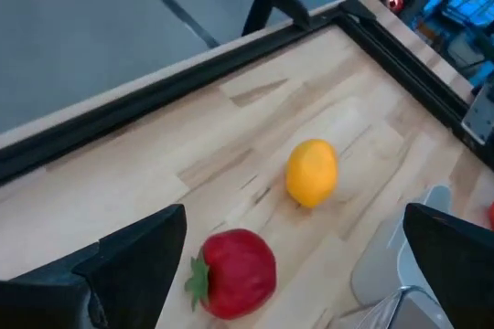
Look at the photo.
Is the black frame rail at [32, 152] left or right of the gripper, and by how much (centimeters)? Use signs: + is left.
+21.0
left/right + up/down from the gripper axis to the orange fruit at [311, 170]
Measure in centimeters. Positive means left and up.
[-3.3, -4.9]
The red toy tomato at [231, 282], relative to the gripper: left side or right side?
left
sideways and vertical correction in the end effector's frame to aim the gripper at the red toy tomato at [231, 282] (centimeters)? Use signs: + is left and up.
[+3.6, -9.4]
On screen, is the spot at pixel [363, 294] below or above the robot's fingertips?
below
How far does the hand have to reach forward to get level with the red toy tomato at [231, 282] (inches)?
2.9
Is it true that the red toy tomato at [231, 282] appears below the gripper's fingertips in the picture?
yes
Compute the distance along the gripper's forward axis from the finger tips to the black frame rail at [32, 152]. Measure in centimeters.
14.0
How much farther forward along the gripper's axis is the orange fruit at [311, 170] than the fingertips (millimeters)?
184
